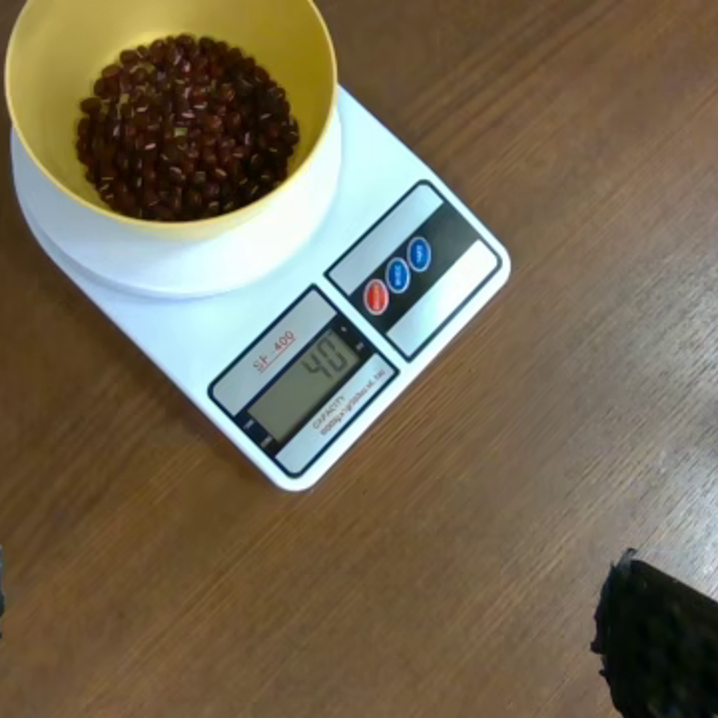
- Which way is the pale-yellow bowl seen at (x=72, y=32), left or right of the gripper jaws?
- Left.
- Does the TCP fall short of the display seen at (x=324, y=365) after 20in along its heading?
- No.
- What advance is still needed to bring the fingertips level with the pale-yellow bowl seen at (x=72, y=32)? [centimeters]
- 21.4cm.
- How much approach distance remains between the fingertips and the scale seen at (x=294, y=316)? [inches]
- 7.7in.
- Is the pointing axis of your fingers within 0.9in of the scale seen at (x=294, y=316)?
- No.
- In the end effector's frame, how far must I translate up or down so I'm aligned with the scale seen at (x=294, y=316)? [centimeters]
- 3.6cm down.
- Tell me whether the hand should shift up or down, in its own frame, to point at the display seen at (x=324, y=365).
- Down.
